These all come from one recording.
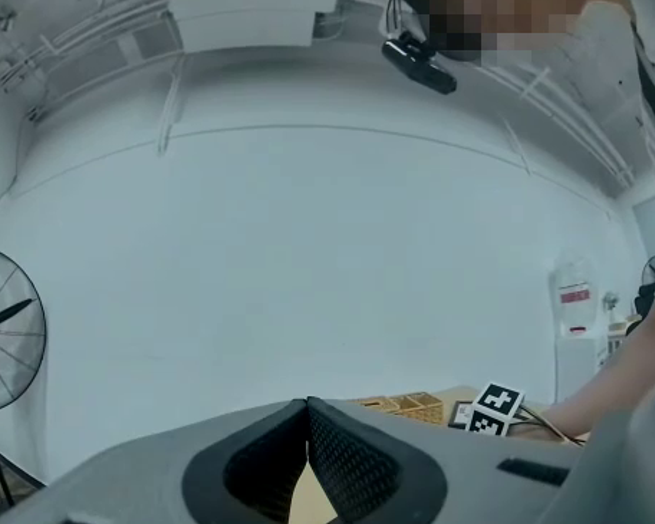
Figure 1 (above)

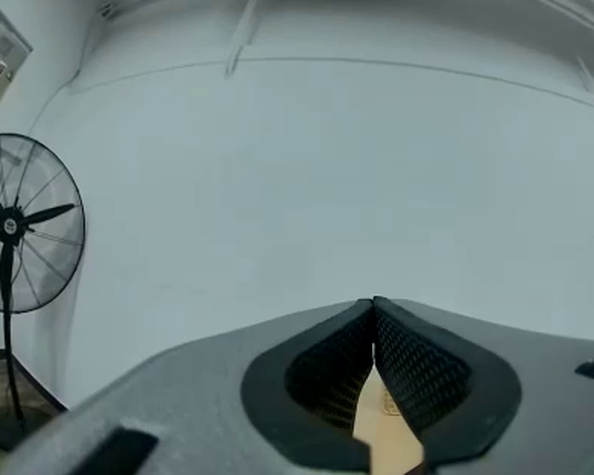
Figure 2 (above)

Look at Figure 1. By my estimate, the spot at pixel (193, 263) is 30 inches from the camera.
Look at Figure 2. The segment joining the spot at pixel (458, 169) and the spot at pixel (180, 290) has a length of 48 inches.
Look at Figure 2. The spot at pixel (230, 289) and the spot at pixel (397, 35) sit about 62 inches from each other.
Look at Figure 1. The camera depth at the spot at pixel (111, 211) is 30 inches.
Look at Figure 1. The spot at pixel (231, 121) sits 41 inches from the camera.
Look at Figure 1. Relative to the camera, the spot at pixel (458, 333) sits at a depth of 35 inches.
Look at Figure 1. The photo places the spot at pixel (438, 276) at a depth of 38 inches.
